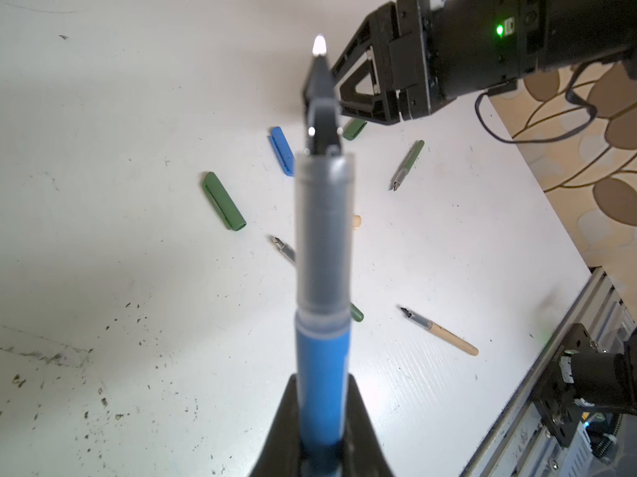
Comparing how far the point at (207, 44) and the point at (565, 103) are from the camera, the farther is the point at (565, 103).
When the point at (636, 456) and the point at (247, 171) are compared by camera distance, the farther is the point at (636, 456).
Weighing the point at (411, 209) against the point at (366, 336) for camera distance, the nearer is the point at (366, 336).
